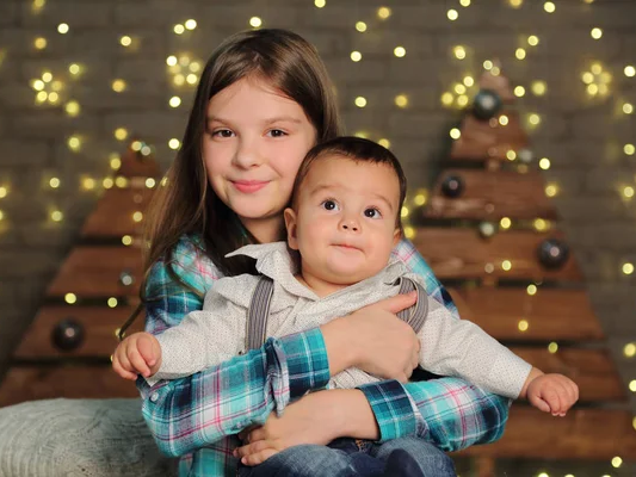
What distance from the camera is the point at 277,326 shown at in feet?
5.03

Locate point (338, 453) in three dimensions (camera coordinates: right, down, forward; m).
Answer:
(0.03, 0.32, 1.34)

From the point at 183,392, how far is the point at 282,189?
0.48 m

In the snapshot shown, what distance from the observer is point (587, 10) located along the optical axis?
12.1ft

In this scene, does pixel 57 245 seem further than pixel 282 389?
Yes

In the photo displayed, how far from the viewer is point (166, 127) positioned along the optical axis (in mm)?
3608

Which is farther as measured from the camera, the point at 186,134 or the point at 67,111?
the point at 67,111

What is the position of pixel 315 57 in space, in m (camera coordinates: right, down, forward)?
(0.00, -0.37, 1.86)

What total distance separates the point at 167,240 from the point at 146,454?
1.59 ft

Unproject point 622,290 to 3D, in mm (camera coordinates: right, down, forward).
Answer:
(1238, 211, 3670)

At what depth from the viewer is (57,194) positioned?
3.61 m

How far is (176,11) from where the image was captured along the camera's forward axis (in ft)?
11.9

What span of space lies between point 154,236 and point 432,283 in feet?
1.90

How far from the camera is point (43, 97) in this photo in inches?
142

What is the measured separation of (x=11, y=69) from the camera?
3624mm

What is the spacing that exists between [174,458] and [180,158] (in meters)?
0.64

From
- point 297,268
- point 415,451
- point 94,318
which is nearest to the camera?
point 415,451

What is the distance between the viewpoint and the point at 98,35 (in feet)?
11.9

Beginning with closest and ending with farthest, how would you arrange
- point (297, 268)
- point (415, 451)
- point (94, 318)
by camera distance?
1. point (415, 451)
2. point (297, 268)
3. point (94, 318)

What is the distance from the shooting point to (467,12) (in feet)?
12.0

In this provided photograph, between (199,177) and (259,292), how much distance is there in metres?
0.39

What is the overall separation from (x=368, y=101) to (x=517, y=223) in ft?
2.52

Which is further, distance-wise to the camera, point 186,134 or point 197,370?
point 186,134
